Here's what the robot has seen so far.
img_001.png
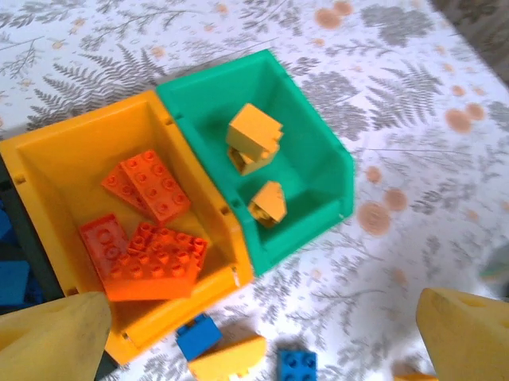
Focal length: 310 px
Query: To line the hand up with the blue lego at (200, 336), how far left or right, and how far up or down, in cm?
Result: 4.7 to the left, 13.7 down
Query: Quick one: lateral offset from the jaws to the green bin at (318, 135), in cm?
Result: 5.4 to the right
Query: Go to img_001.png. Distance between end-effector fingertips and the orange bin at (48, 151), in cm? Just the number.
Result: 22.8
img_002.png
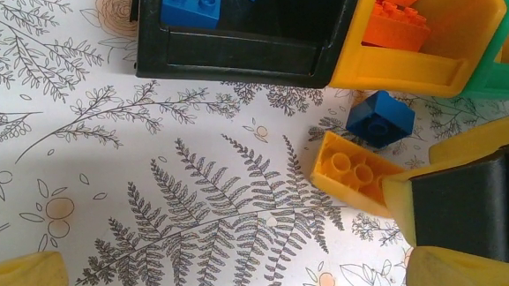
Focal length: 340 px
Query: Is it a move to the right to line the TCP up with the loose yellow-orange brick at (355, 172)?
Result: Yes.
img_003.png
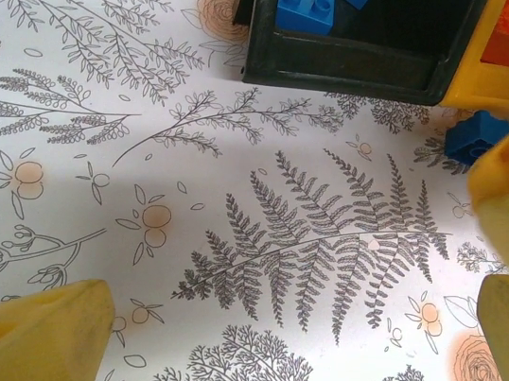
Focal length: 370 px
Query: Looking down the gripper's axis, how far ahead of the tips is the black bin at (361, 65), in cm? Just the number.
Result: 12.7
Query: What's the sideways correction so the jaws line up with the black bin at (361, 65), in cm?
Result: 3.6 to the right
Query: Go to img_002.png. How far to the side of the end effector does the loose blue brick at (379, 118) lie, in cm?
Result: 9.9 to the right
